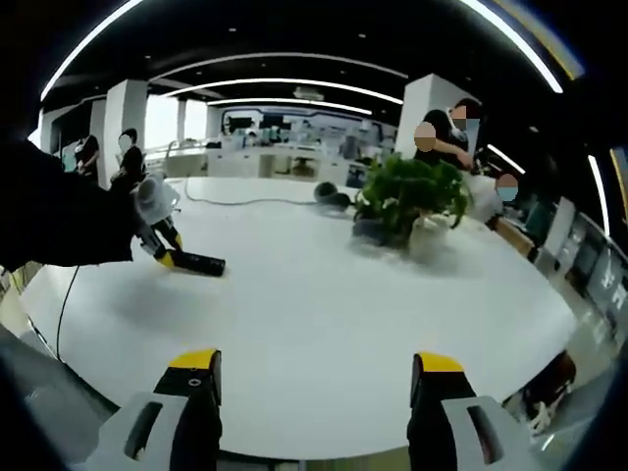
The segment joining the potted green plant at 406,201 and the spot at 169,264 has a length of 0.582 meters.
The segment joining the spot at 328,275 and the spot at 182,207 has a length of 0.614 meters.
The segment joining the spot at 157,257 and the spot at 340,275 has a length of 0.373 meters.
The segment joining the spot at 279,326 and the spot at 312,138 has a length of 5.165 meters.
The camera's distance to the potted green plant at 406,201 comes out to 0.498 meters.
For the spot at 279,326 versus the spot at 312,138, closer to the camera is the spot at 279,326.
The image puts the spot at 182,207 at a depth of 0.653 meters.
In this image, the depth of the spot at 340,275 is roughly 0.437 meters.
